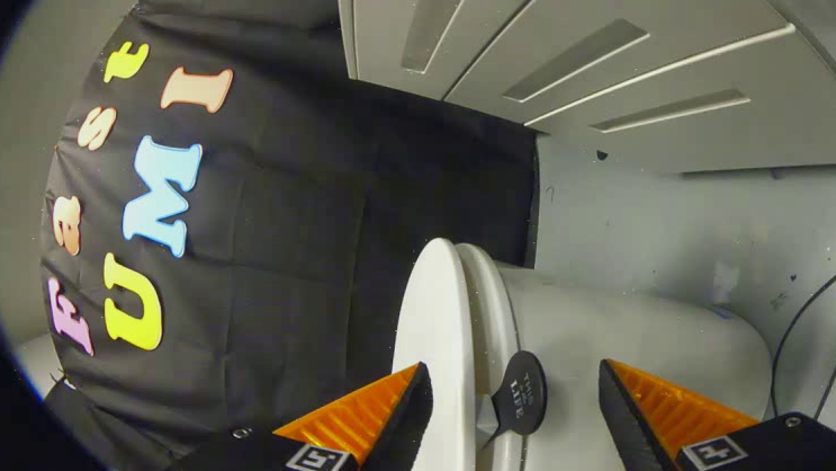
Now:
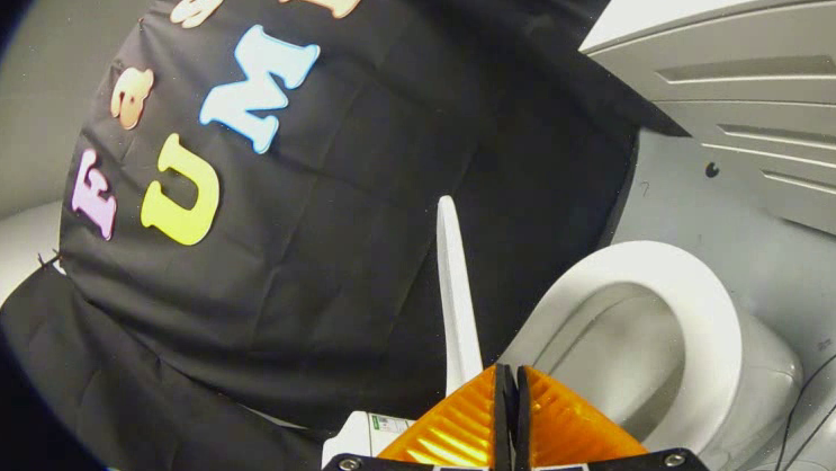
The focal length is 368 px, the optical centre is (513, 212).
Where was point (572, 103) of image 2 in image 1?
[449, 132]
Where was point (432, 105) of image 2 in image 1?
[313, 172]
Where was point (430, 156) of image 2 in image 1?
[323, 222]
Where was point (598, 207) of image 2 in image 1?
[513, 225]
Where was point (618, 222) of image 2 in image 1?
[537, 233]
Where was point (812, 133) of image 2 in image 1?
[571, 55]
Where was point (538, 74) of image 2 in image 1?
[406, 114]
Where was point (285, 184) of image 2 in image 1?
[207, 280]
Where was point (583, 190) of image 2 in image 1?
[489, 214]
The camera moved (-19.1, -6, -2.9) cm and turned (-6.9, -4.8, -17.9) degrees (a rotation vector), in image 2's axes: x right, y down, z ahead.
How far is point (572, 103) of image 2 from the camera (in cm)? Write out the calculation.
Match in image 1: (449, 132)
Lens distortion: too large to triangulate
Depth ≈ 119.3 cm
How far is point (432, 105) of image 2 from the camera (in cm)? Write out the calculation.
Match in image 1: (313, 172)
Lens distortion: too large to triangulate
Depth ≈ 101.9 cm
